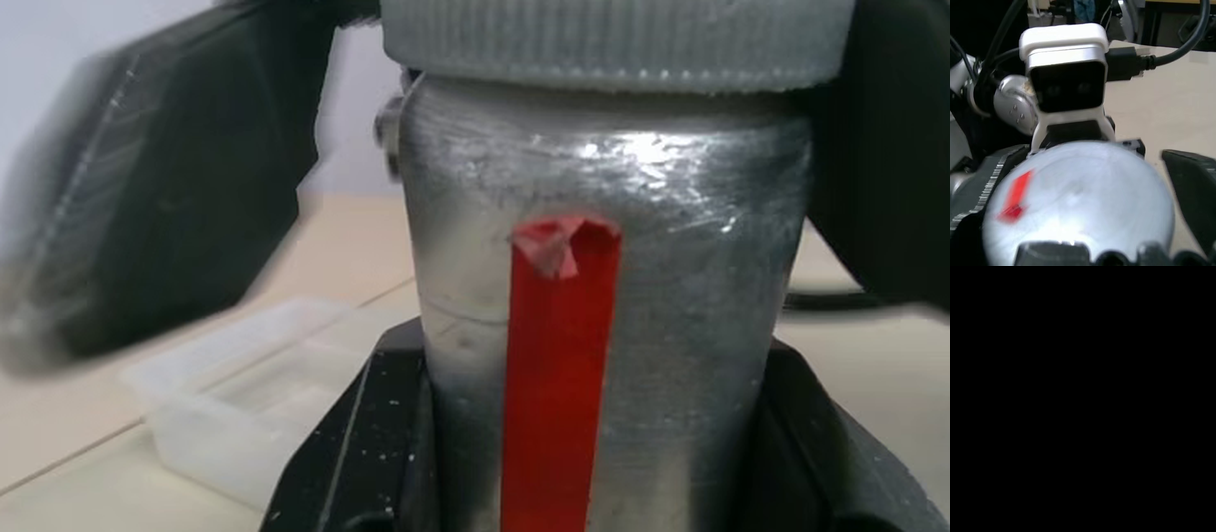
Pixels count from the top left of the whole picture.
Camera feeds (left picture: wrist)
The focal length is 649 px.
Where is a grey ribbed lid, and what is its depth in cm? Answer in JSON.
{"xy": [621, 24], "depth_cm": 5.3}
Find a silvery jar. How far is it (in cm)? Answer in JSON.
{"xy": [607, 394], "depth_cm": 6.2}
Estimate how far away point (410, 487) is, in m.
0.06
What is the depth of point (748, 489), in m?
0.07
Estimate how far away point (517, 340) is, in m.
0.06
